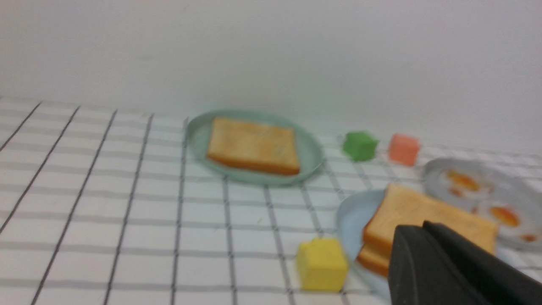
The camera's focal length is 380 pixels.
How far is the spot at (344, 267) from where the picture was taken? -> 0.327 metres
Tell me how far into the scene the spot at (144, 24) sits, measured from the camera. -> 0.502 metres
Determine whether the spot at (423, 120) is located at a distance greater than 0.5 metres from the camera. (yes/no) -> yes
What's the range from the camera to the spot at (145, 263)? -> 0.325 metres
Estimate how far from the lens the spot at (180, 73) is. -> 0.544 metres
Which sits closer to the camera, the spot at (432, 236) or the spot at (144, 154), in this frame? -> the spot at (432, 236)
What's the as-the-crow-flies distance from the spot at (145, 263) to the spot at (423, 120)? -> 0.512 metres
